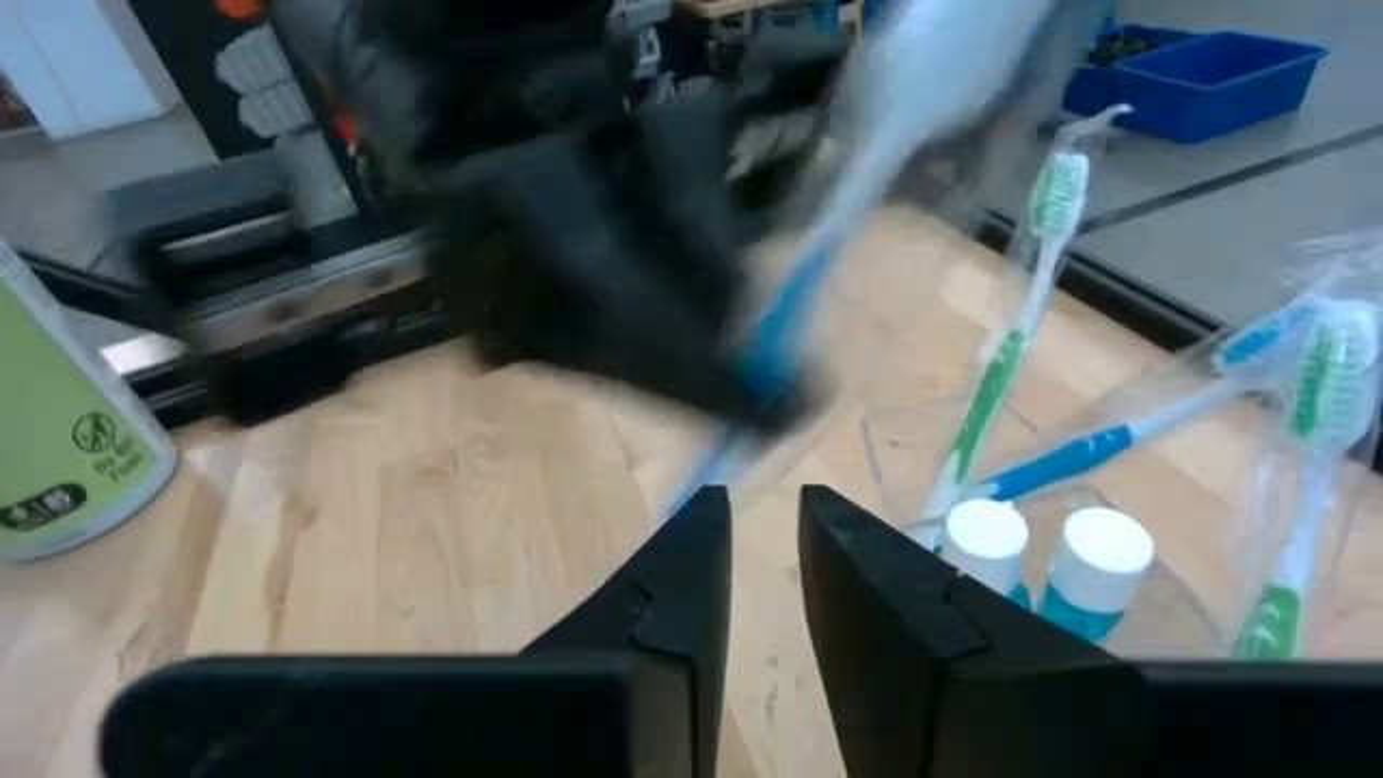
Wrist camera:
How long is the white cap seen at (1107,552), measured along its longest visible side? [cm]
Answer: 3
